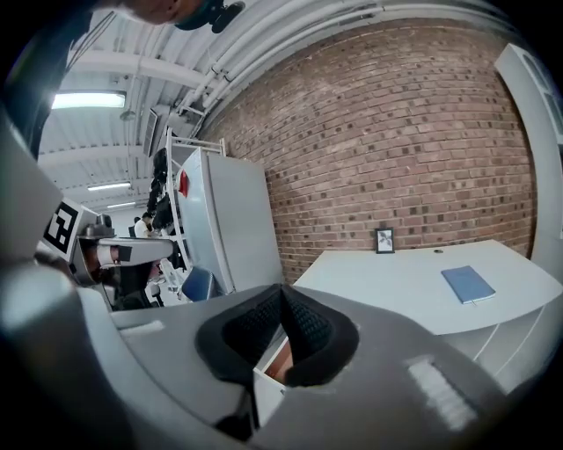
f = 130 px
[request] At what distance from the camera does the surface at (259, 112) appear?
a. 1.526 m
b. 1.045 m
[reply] b
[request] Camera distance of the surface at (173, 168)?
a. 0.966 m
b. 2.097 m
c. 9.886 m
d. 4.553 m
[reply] a
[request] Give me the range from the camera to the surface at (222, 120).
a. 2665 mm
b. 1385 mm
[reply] b
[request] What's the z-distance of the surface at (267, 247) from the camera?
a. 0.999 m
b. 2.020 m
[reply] a
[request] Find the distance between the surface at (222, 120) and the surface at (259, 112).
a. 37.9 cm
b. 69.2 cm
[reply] b
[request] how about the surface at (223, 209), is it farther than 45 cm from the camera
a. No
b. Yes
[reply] b
